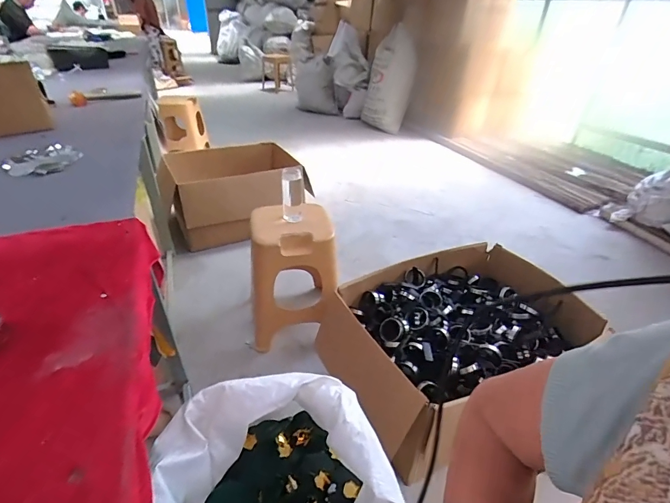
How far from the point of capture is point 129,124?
1778 mm

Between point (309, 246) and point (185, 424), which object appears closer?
point (185, 424)

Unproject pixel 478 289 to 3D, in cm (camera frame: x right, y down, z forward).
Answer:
(50.1, 13.3, 133.9)

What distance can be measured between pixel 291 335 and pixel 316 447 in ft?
2.71

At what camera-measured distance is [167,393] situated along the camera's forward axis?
3.826 ft

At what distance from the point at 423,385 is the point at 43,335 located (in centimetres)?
83.9

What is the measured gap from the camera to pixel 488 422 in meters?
0.34

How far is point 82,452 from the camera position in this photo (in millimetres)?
412

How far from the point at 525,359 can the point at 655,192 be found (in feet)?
6.21

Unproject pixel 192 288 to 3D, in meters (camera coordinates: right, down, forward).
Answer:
(-0.707, 0.185, 1.907)

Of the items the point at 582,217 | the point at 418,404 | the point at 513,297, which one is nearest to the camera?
the point at 418,404

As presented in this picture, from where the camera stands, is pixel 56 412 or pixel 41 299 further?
pixel 41 299

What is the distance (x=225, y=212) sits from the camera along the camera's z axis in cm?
191.5

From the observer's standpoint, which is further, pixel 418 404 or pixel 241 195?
pixel 241 195

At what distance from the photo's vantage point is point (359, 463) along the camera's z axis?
0.55 metres

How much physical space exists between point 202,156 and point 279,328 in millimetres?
1394

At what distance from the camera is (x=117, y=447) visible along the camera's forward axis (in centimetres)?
43.1

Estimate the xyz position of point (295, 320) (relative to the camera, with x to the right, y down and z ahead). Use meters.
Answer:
(-0.153, 0.269, 1.492)

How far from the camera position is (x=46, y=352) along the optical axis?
20.63 inches

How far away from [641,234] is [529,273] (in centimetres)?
130.5

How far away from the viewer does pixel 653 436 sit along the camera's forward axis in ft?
0.62

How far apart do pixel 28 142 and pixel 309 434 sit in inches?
57.89

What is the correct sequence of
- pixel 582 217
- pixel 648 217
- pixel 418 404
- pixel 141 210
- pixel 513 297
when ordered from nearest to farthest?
1. pixel 418 404
2. pixel 513 297
3. pixel 141 210
4. pixel 648 217
5. pixel 582 217
